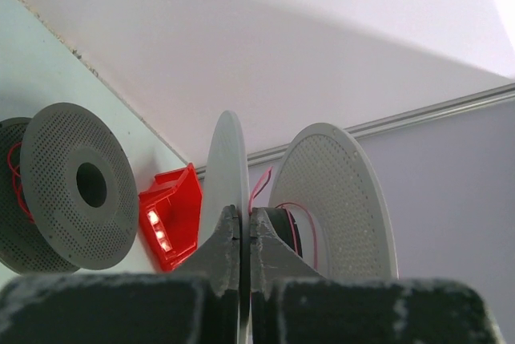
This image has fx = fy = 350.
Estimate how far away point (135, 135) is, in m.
0.69
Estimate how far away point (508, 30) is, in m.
0.71
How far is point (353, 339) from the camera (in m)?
0.03
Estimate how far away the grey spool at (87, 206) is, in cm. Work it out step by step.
Real size ~ 19.0 cm
Opposite edges: (45, 107), (113, 265)
Size in the image = sqrt((113 - 45)**2 + (265 - 107)**2) = 172 px
Depth = focal length * real size / size in the image = 350 * 19.0 / 172 = 38.7 cm
